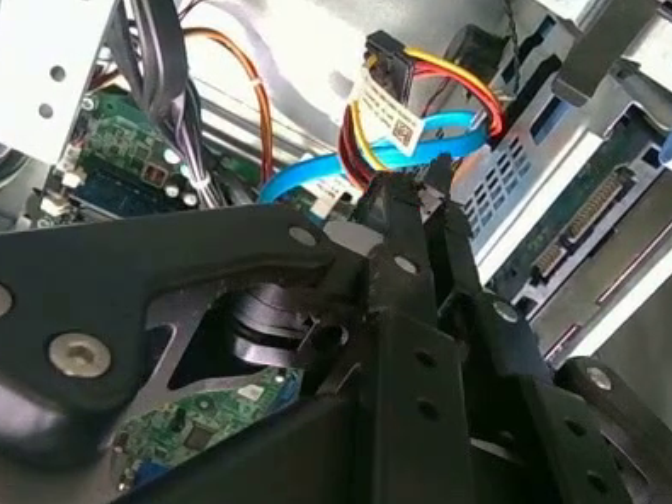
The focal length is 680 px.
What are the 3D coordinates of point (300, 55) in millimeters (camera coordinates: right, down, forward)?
(-16, -90, 313)

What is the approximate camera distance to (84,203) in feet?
1.01

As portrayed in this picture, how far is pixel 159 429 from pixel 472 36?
11.80 inches

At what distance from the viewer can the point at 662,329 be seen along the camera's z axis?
261 millimetres

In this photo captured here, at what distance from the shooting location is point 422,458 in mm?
73

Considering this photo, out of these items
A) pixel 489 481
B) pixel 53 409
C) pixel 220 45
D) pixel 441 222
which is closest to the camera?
pixel 53 409

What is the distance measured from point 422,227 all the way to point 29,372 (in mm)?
88

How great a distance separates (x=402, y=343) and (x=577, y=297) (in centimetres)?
11.7

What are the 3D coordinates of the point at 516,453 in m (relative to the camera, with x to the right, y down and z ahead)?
(0.025, 0.028, 0.093)

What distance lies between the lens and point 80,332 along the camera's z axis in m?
0.07

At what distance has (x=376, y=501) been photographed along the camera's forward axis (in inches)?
2.56

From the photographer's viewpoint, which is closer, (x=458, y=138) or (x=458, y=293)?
(x=458, y=293)

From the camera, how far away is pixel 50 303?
75 mm

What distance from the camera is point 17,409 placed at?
6.5 cm

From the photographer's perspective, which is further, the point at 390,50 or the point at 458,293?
the point at 390,50

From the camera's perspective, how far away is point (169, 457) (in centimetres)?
43.8

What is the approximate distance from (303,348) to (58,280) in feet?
0.14

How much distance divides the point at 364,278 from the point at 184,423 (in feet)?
1.11

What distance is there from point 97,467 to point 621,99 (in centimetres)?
15.5

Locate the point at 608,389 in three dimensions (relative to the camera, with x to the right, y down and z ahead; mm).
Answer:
(47, 24, 114)

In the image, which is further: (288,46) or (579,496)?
(288,46)

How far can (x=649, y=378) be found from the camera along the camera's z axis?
0.26 metres

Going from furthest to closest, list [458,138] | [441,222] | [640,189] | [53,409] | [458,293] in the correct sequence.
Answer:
[458,138], [640,189], [441,222], [458,293], [53,409]
